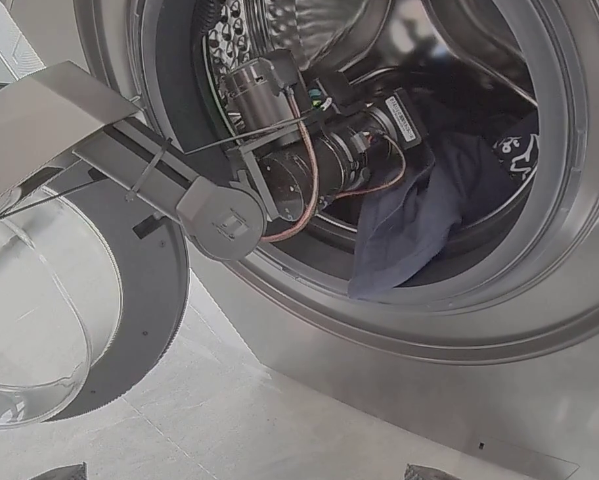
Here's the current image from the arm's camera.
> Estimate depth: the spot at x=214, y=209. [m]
Roughly 0.231 m from the viewpoint.
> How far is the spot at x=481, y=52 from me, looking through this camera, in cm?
About 35.7 cm.
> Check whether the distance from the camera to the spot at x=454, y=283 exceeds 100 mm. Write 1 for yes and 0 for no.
1
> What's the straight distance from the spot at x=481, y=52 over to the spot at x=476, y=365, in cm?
Straight line: 33.4 cm.
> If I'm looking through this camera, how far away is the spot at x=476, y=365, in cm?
Depth: 28.5 cm.
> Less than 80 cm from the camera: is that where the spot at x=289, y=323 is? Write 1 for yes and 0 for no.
1
